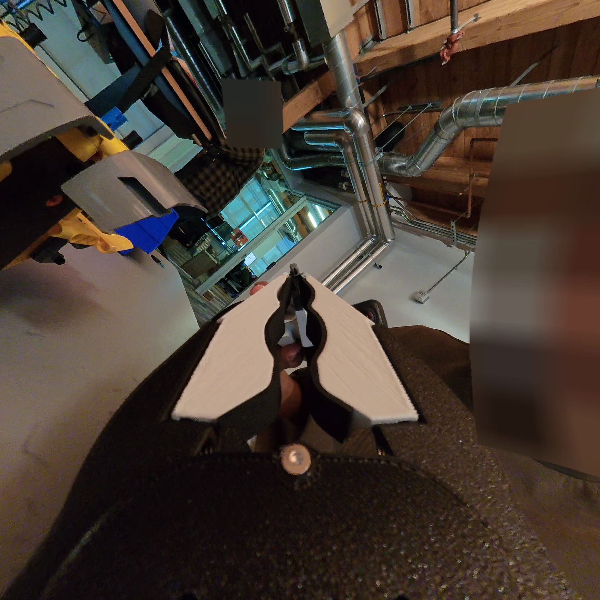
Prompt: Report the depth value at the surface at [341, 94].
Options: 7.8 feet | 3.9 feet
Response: 7.8 feet

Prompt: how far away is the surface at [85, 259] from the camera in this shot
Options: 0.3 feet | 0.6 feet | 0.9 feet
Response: 0.9 feet

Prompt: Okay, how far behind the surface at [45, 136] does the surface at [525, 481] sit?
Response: 0.5 feet.

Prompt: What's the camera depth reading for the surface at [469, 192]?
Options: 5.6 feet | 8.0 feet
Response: 8.0 feet

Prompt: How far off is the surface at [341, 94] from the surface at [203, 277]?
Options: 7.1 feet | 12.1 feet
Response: 12.1 feet

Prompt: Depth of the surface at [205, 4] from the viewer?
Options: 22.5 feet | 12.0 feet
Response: 12.0 feet

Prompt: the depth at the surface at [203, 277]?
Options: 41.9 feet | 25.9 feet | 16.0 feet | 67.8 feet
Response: 16.0 feet

